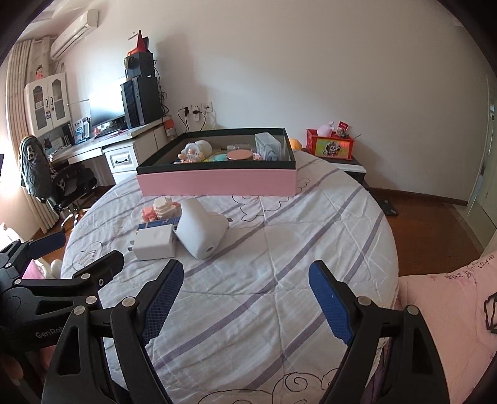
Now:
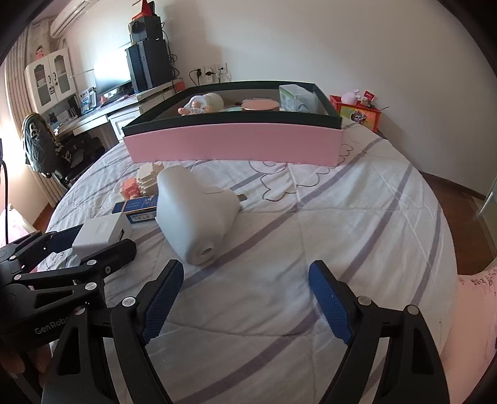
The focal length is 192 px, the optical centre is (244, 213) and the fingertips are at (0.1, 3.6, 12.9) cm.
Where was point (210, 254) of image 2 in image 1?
[210, 252]
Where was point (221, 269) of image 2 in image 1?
[216, 261]
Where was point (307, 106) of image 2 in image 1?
[275, 151]
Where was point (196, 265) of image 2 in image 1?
[201, 259]
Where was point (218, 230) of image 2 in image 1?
[218, 236]
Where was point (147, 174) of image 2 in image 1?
[162, 204]
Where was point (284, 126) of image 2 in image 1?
[255, 170]
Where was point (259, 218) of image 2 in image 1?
[240, 231]
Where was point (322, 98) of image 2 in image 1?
[288, 142]
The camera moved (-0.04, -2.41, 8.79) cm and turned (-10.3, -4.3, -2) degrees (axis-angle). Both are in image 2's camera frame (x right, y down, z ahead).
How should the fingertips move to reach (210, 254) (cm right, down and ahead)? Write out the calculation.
In image 1: (210, 252)
Lens distortion: small
With the camera's turn undone = (210, 252) rotated by (10.3, 4.3, 2) degrees = (225, 216)
Parallax in y = 216 − 254 = -38 px
Pixels from centre = 216 − 213 = 3 px
Depth = (focal length × move down − pixels from centre × move ahead) ÷ parallax = (192 × (-2.41) − 3 × 8.79) ÷ (-38) = (-462.72 − 26.37) ÷ (-38) = -489.09 ÷ (-38) = 12.9 cm
Right of the camera ≈ -2.4 cm
Down from the camera ≈ 2.9 cm
From the fingertips = (right, down, depth) − fingertips = (-2.4, 2.9, 12.9) − (0.1, 3.6, 12.9) = (-2.5, -0.7, 0.0) cm
If I closed now, would that point be between the fingertips? maybe
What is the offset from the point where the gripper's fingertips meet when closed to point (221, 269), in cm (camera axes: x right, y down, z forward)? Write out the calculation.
In image 1: (216, 261)
Lens distortion: small
With the camera's turn undone = (216, 261) rotated by (10.3, 4.3, 2) degrees = (230, 225)
Parallax in y = 225 − 269 = -44 px
Pixels from centre = 225 − 213 = 12 px
Depth = (focal length × move down − pixels from centre × move ahead) ÷ parallax = (192 × (-2.41) − 12 × 8.79) ÷ (-44) = (-462.72 − 105.48) ÷ (-44) = -568.2 ÷ (-44) = 12.9 cm
Right of the camera ≈ -1.6 cm
Down from the camera ≈ 4.0 cm
From the fingertips = (right, down, depth) − fingertips = (-1.6, 4.0, 12.9) − (0.1, 3.6, 12.9) = (-1.7, 0.4, 0.0) cm
If I closed now, would that point be between the fingertips? yes
